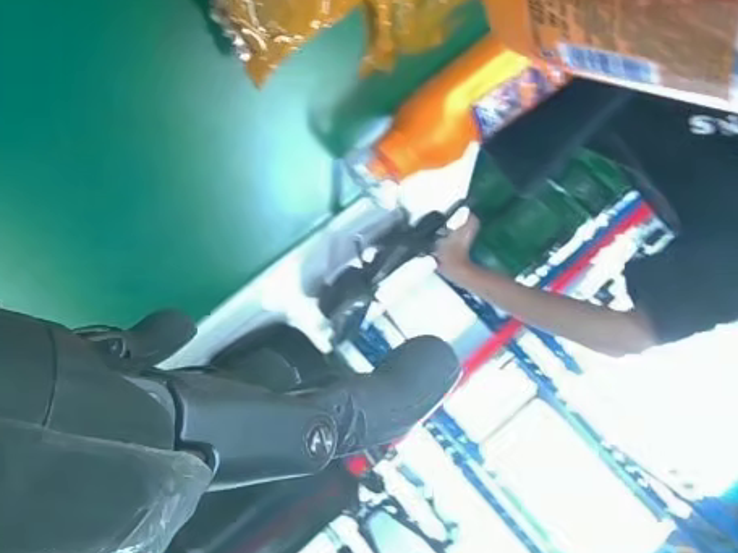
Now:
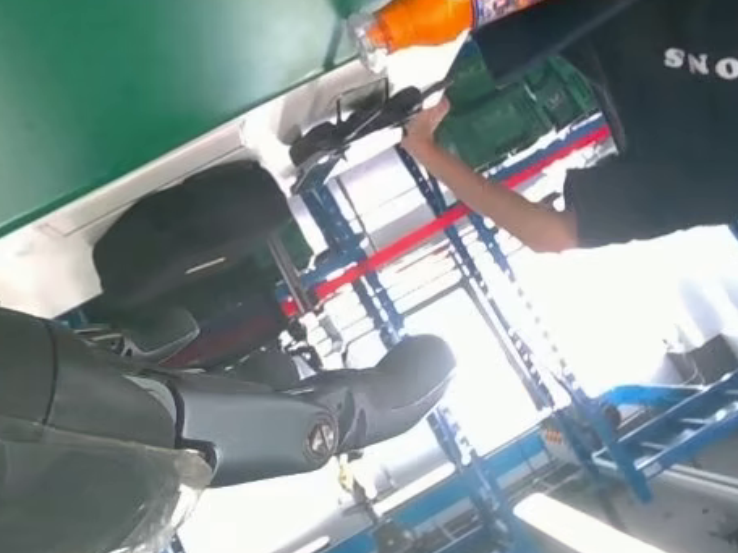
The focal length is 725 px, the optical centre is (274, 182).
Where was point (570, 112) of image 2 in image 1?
[603, 197]
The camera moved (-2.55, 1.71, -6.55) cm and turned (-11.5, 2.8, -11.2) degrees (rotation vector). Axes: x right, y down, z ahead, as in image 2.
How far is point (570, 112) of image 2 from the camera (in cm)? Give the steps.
In image 1: (603, 197)
Lens distortion: small
Corrected for the turn = (603, 197) rotated by (11.5, -2.8, 11.2) degrees = (569, 112)
Shift in x = 569 - 570 = -1 px, too small to triangulate
Estimated depth ≈ 265.7 cm
